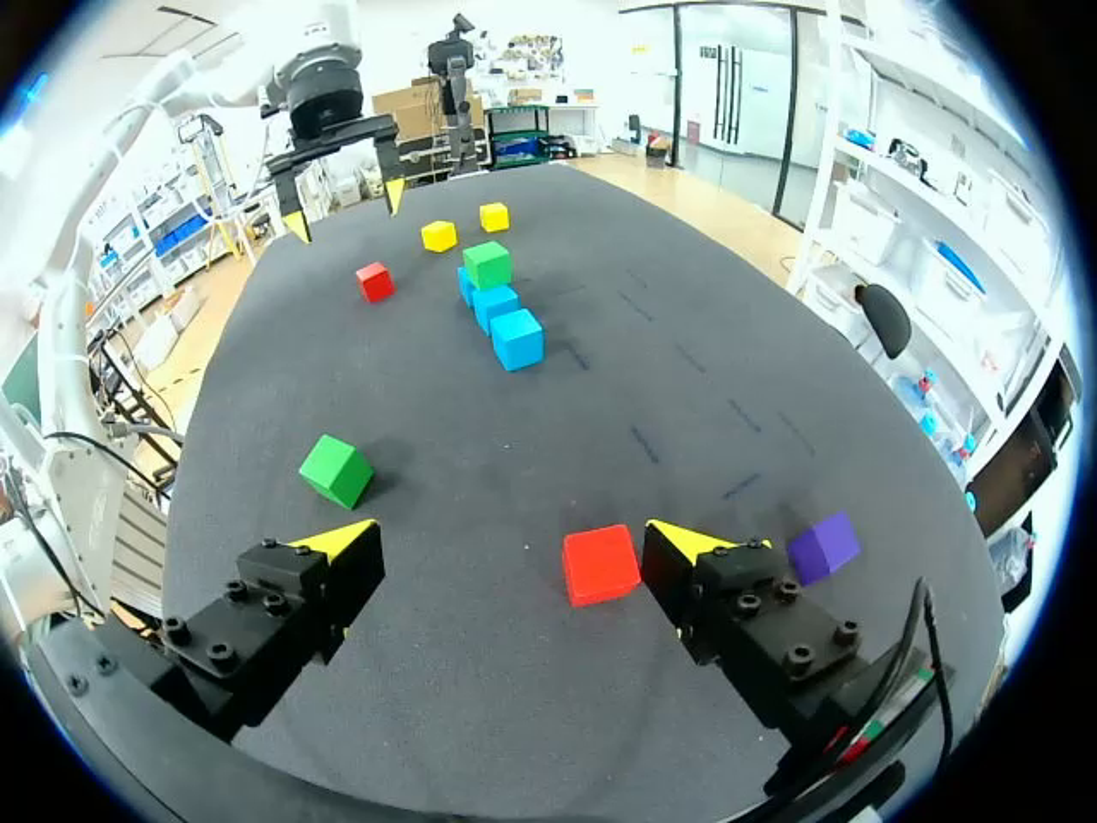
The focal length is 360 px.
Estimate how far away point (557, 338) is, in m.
0.290
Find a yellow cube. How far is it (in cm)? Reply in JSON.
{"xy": [439, 235], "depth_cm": 40.0}
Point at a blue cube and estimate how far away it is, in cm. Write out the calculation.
Location: (516, 333)
Opposite edges: (511, 314), (526, 366)
Apparent size = √((526 - 511)² + (366 - 314)²) = 54 px
Physical size ≈ 4.1 cm
Depth = focal length · physical size / apparent size = 360 · 4.1 / 54 = 27.3 cm
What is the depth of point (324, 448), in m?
0.195
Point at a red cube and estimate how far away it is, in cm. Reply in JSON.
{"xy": [600, 558], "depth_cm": 14.7}
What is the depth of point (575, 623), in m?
0.153
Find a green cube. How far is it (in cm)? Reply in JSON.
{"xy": [333, 467], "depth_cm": 18.6}
